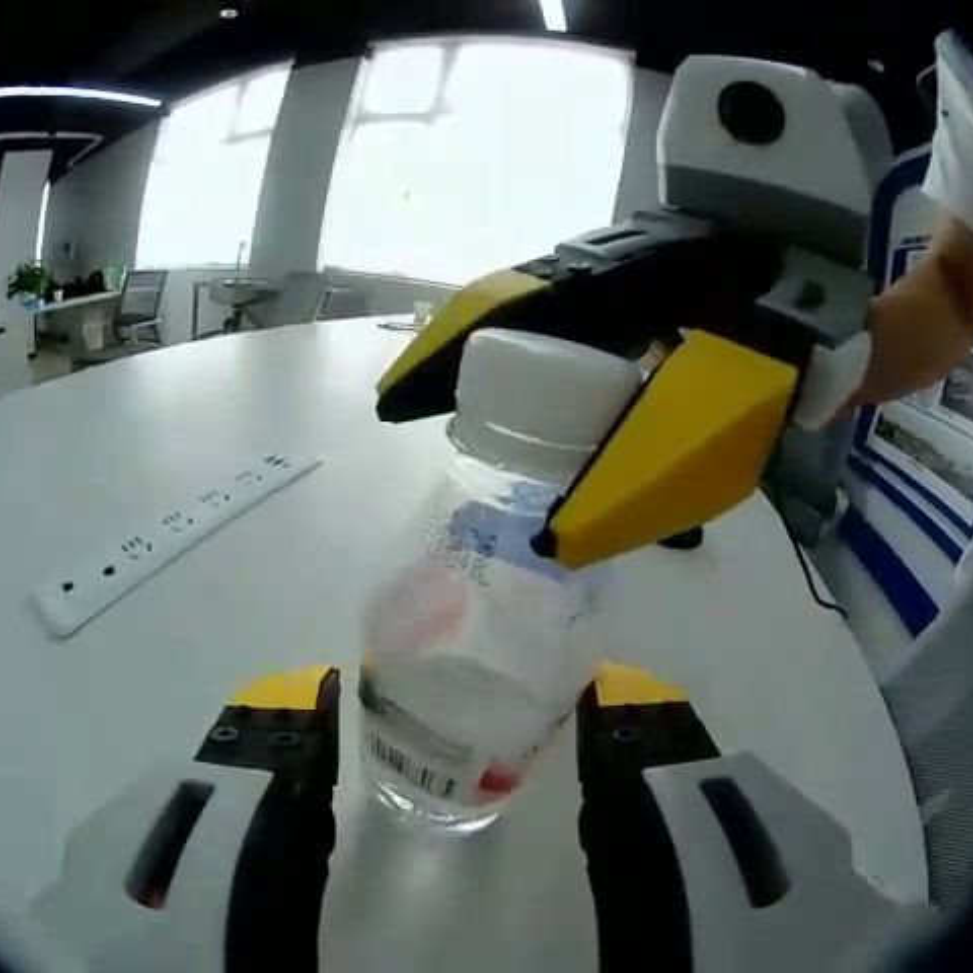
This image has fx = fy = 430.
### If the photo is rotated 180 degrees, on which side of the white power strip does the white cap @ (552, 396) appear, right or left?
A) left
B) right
A

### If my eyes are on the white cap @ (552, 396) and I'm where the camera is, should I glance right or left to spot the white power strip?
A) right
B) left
B

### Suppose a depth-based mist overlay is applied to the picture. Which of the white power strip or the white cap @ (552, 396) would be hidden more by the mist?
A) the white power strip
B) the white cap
A

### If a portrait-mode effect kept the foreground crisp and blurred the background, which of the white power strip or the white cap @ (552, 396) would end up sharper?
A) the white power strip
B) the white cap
B

